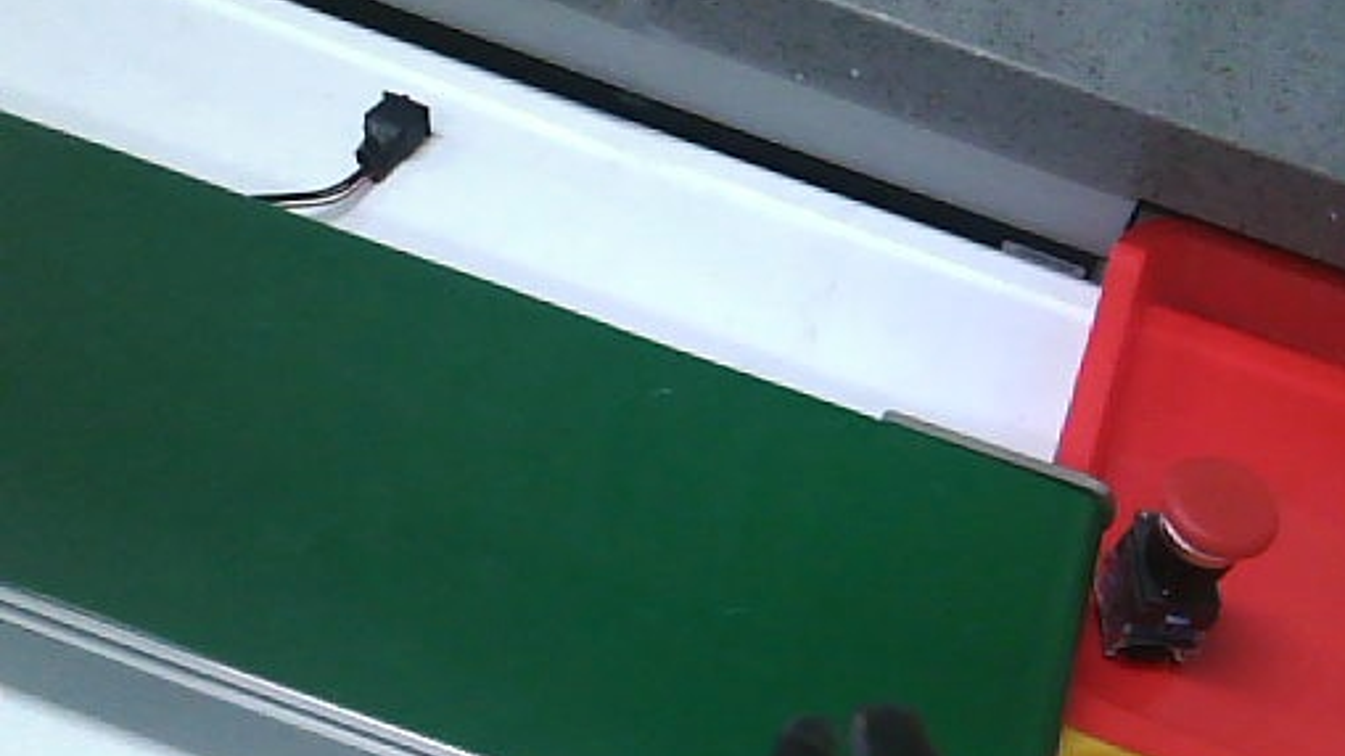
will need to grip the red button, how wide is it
about 36 mm

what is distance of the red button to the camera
about 405 mm

